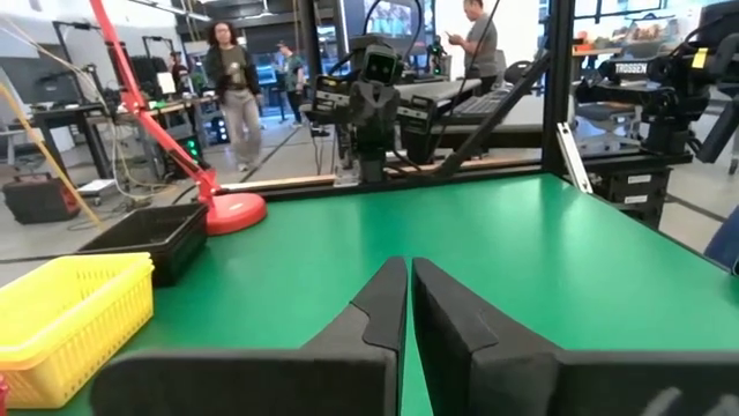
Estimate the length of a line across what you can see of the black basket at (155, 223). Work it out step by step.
Actual size ≈ 15.6 cm
Edges: (81, 254), (203, 243)
Size in pixels = √((203 - 81)² + (254 - 243)²) = 122 px
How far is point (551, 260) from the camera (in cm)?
44.2
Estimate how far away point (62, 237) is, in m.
3.043
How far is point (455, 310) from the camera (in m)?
0.072
